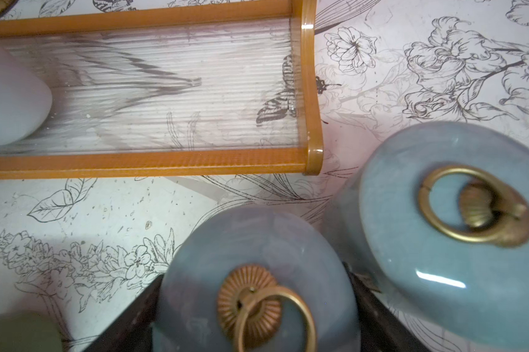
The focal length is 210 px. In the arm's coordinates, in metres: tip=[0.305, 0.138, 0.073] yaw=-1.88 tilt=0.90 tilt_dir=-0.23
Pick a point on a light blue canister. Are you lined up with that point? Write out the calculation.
Light blue canister: pixel (467, 273)
Where the gripper would land if lowered straight down: (255, 286)
Error right in the image: about 0.071 m
Error up in the image: about 0.006 m
Image right, in the arm's axes = (cos(yaw), sin(yaw)) = (cos(-1.88), sin(-1.88)) = (-0.304, -0.953)
Image up, in the arm's axes = (-sin(yaw), cos(yaw)) = (0.953, -0.304)
Move = error right * image right + error up * image up = 0.071 * (-0.304, -0.953) + 0.006 * (0.953, -0.304) = (-0.016, -0.069) m
Goal = tip + move = (0.305, 0.138) + (-0.016, -0.069) = (0.289, 0.069) m
Distance to move = sqrt((-0.016)^2 + (-0.069)^2) = 0.071 m
Lined up (within 0.02 m)? 0.071 >= 0.02, so no
